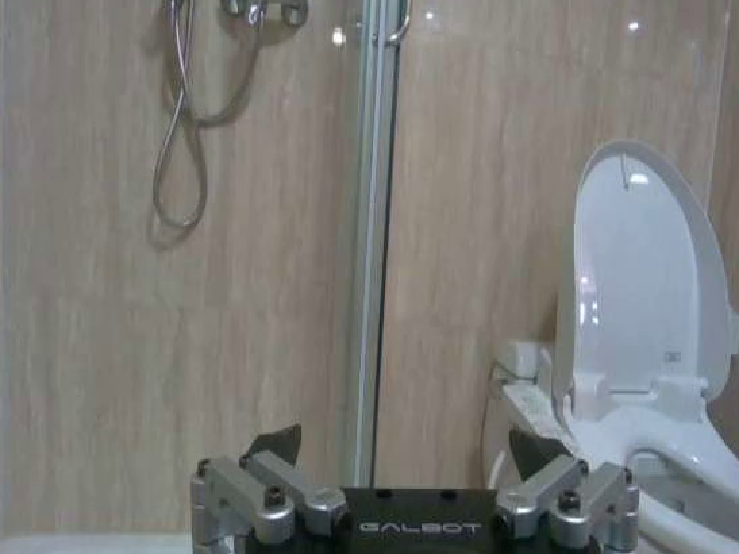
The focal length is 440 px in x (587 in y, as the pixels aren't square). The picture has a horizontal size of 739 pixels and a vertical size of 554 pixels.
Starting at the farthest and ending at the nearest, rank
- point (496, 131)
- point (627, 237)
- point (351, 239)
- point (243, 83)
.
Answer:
point (496, 131) > point (243, 83) > point (627, 237) > point (351, 239)

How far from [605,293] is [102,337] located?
116.7 cm

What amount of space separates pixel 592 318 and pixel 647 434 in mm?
217

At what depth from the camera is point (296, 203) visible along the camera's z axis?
1125mm

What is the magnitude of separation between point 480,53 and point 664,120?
1.966 ft

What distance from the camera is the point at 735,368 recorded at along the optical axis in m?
1.190

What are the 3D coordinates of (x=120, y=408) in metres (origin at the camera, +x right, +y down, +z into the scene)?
(-0.588, 0.235, 1.065)

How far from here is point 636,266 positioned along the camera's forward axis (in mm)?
999

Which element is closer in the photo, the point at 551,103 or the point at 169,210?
the point at 169,210

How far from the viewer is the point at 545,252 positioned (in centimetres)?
123.9

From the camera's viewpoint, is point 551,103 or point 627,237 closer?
point 627,237

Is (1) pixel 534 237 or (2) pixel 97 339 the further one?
(1) pixel 534 237

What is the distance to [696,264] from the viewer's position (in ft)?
3.310

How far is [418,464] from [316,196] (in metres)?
0.601

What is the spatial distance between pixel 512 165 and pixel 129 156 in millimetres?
975

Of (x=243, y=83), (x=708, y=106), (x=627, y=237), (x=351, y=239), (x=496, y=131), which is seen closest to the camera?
(x=351, y=239)

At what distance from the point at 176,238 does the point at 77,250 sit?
215 mm

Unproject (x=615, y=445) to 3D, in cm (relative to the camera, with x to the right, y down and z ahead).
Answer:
(50.8, 26.0, 88.0)

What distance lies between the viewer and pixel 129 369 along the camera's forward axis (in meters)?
1.066

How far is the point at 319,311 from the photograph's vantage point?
113.8 cm

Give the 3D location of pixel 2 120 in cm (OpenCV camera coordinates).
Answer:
(-81.0, -25.8, 101.7)

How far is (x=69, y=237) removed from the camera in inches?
41.00

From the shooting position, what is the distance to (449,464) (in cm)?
120.2
